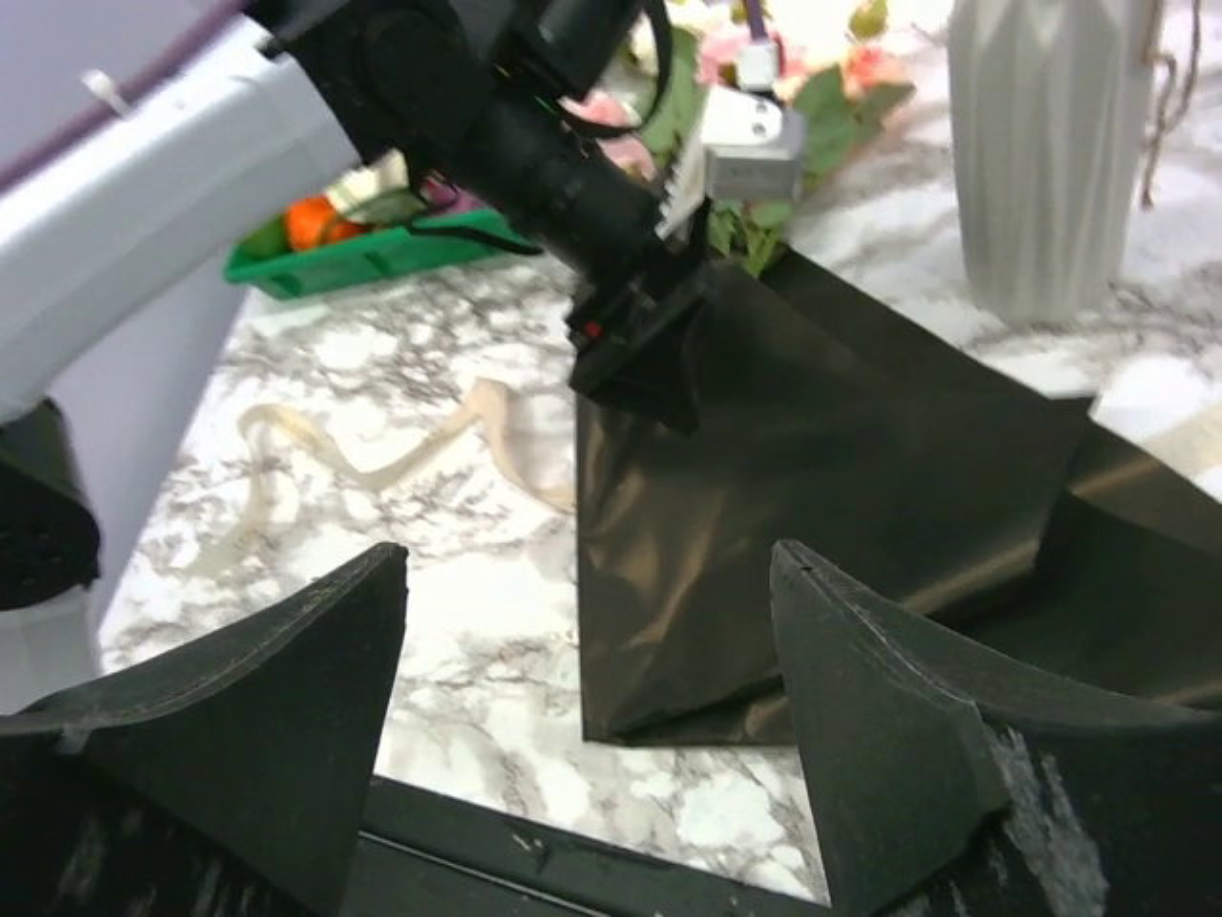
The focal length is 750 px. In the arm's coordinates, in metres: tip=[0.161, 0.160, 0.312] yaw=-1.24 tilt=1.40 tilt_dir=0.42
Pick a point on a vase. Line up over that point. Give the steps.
Vase: pixel (1051, 75)
Going straight down, the gripper lands at: (859, 754)
Offset right in the picture: about 0.142 m
Offset up in the picture: about 0.221 m
Picture right, in the arm's axes = (cos(yaw), sin(yaw)) = (cos(-1.24), sin(-1.24)) = (0.325, -0.946)
Picture up, in the arm's axes = (-sin(yaw), cos(yaw)) = (0.946, 0.325)
Move = offset right * picture right + offset up * picture up = 0.142 * (0.325, -0.946) + 0.221 * (0.946, 0.325) = (0.255, -0.063) m
Target = tip + move = (0.161, 0.160) + (0.255, -0.063) = (0.416, 0.097) m
Distance to move = sqrt(0.255^2 + (-0.063)^2) = 0.263 m
Lined up before the move (within 0.02 m)? 0.263 >= 0.02, so no
